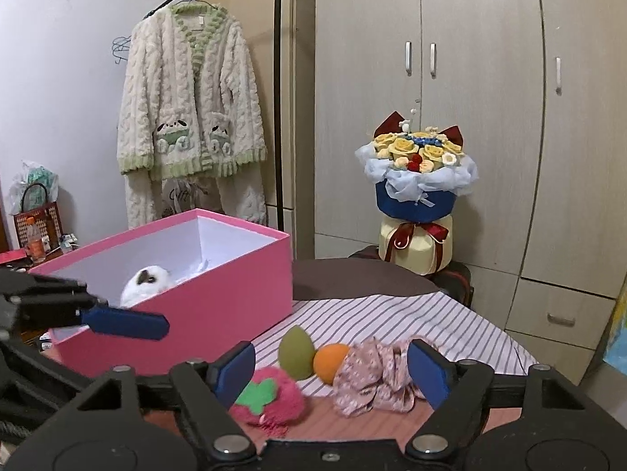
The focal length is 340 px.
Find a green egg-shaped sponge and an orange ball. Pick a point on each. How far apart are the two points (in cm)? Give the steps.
Green egg-shaped sponge: at (296, 354), depth ≈ 32.4 cm
Orange ball: at (331, 357), depth ≈ 31.8 cm
Difference across the image ≈ 3.4 cm
Depth difference = 32.4 − 31.8 = 0.6 cm
Straight-line distance = √(difference across the image² + depth difference²) = √(3.4² + 0.6²) = 3.5 cm
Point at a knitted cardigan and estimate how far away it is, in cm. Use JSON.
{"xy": [191, 133], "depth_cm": 99.2}
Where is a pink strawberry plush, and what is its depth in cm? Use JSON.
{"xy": [268, 400], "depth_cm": 26.4}
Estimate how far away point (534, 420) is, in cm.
5.6
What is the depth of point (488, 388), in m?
0.08
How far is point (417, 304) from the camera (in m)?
0.48
